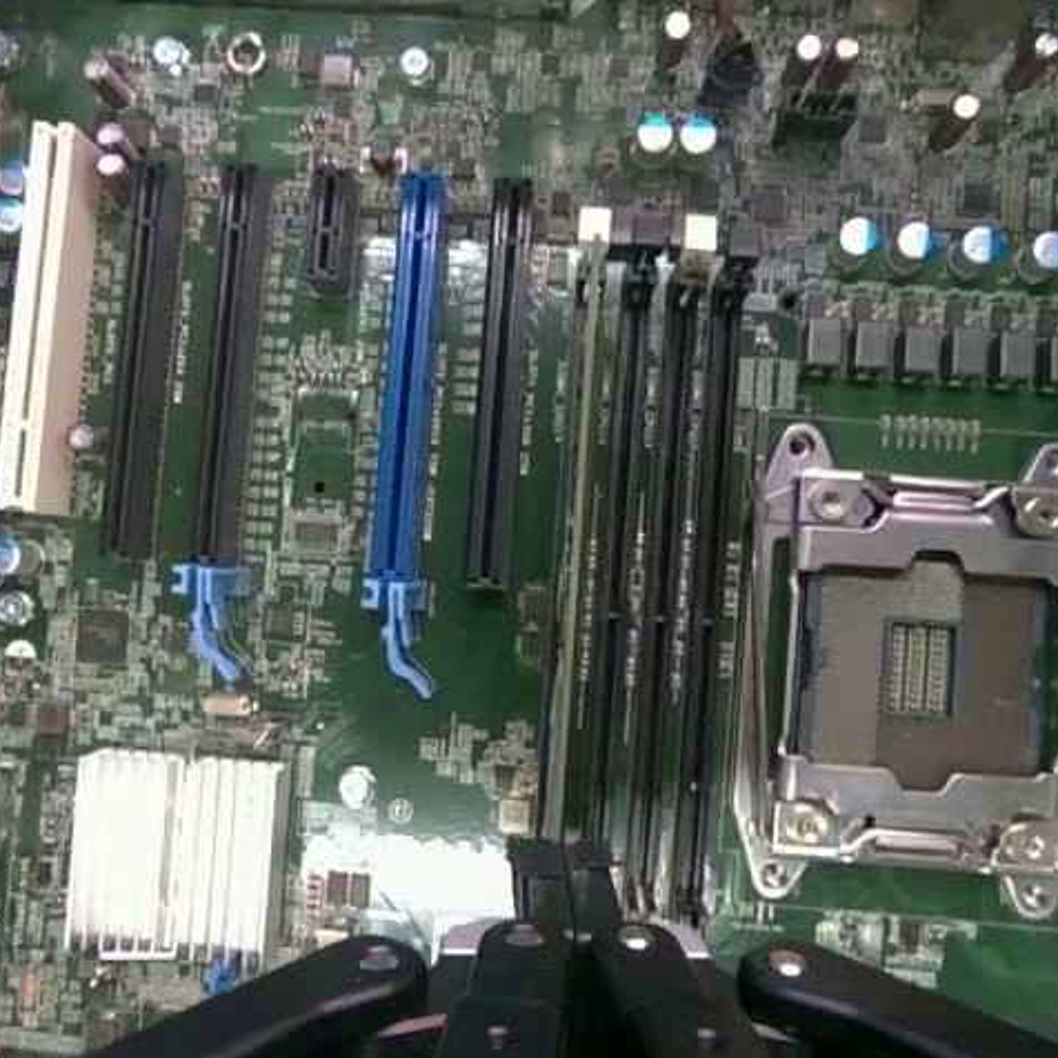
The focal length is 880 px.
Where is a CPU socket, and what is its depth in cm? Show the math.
Pixel: (923, 665)
Endpoints: (919, 865), (949, 482)
Size in the image = sqrt((949 - 919)**2 + (865 - 482)**2) = 384 px
Actual size ~ 8.2 cm
Depth = focal length * actual size / size in the image = 880 * 8.2 / 384 = 18.8 cm
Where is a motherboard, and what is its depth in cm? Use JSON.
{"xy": [323, 470], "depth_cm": 19.8}
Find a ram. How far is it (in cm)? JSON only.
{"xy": [579, 556], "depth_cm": 19.2}
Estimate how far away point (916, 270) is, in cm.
19.1
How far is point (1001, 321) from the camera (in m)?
0.192
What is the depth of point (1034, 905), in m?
0.187
